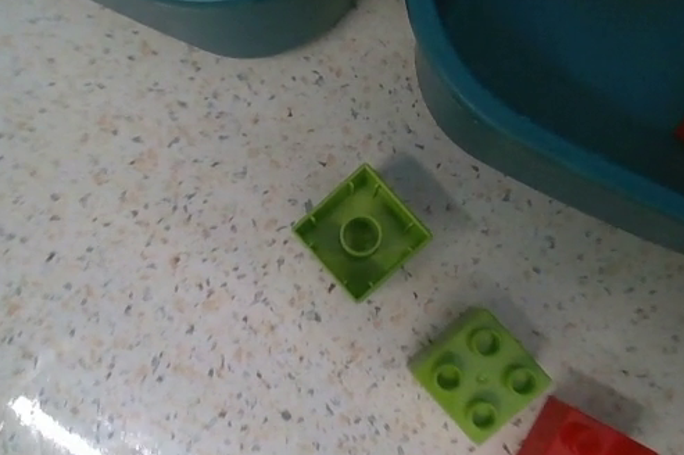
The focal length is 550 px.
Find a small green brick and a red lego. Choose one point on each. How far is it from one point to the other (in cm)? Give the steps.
Small green brick: at (476, 369), depth ≈ 17.0 cm
Red lego: at (569, 444), depth ≈ 16.9 cm
Difference in the image plane ≈ 3.7 cm
Depth difference = 17.0 - 16.9 = 0.1 cm
Straight-line distance = √(difference in the image plane² + depth difference²) = √(3.7² + 0.1²) = 3.7 cm
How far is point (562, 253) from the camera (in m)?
0.187
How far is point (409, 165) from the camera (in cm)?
19.0
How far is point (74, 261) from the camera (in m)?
0.199
